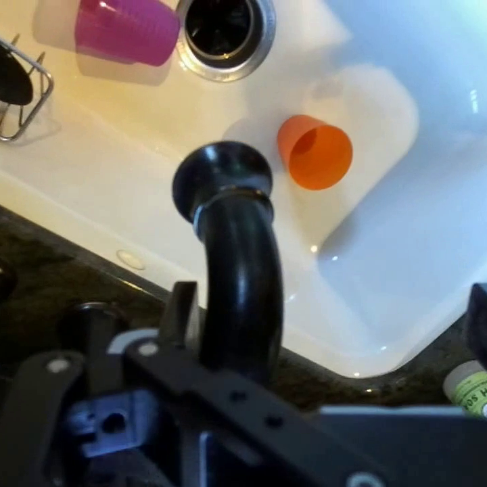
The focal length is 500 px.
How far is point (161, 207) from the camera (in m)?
0.532
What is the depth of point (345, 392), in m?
0.572
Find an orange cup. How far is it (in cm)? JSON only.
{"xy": [316, 153], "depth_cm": 55.5}
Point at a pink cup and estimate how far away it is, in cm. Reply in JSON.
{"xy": [128, 30], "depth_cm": 46.0}
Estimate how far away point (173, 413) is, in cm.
9.7
